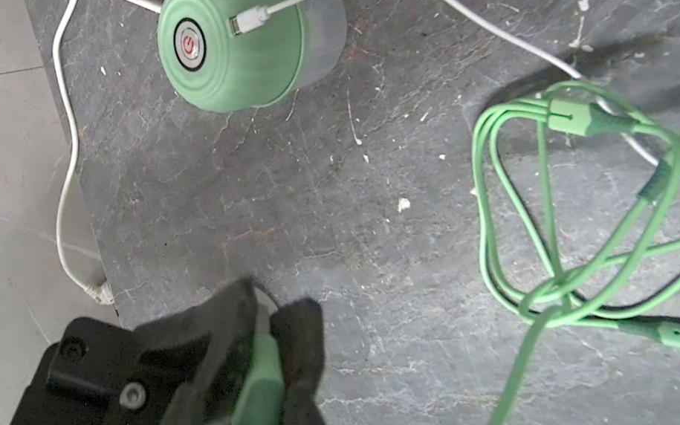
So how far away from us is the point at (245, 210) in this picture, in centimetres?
approx. 46.0 cm
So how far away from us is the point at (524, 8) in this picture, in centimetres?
approx. 28.0 cm
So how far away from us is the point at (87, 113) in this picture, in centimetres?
approx. 56.7 cm
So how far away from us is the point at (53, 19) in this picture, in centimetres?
approx. 54.9 cm
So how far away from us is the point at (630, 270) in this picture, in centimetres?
approx. 24.7 cm
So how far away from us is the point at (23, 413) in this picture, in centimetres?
approx. 14.7 cm
